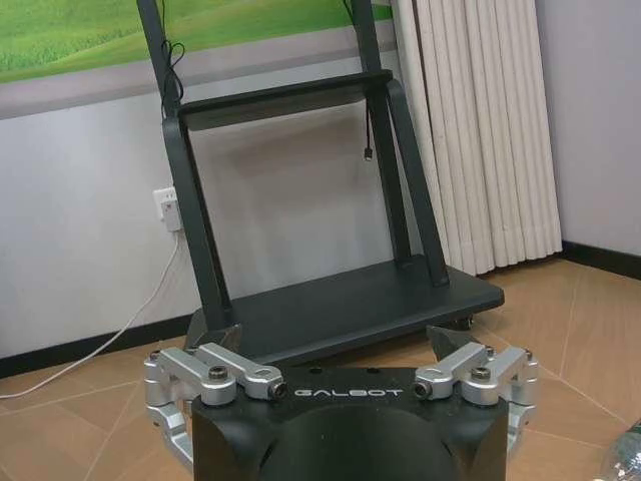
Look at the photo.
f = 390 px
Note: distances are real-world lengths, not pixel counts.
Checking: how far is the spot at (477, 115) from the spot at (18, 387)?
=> 144.0 centimetres
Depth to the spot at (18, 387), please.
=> 104.7 centimetres
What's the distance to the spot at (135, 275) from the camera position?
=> 114.2 centimetres
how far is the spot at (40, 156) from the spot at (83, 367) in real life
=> 58.9 centimetres
